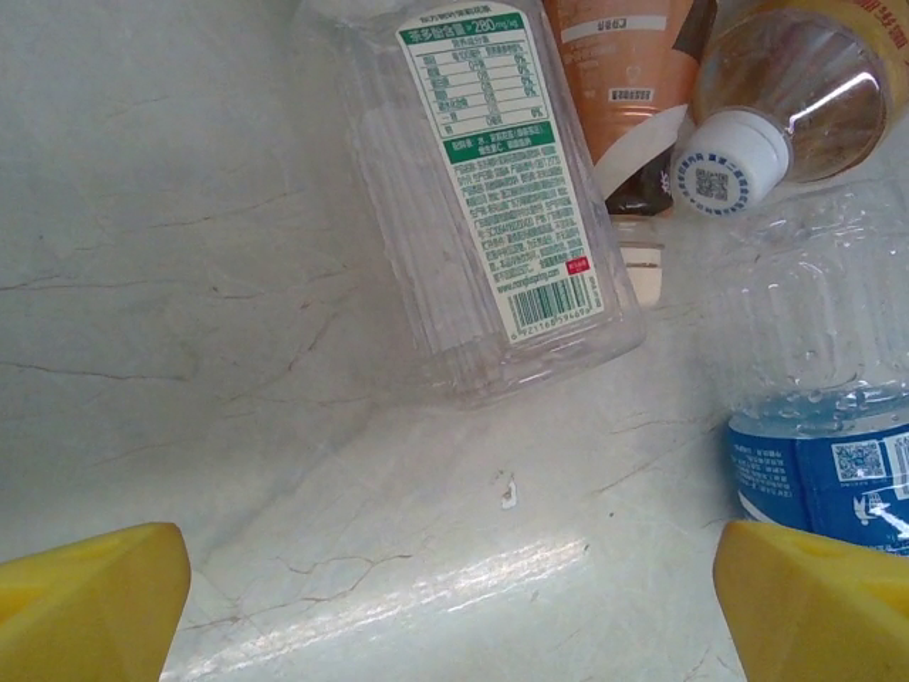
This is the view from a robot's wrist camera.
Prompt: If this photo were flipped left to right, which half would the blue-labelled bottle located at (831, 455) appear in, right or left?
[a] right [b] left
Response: b

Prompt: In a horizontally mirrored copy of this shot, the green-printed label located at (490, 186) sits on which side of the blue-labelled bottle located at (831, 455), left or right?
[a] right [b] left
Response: a

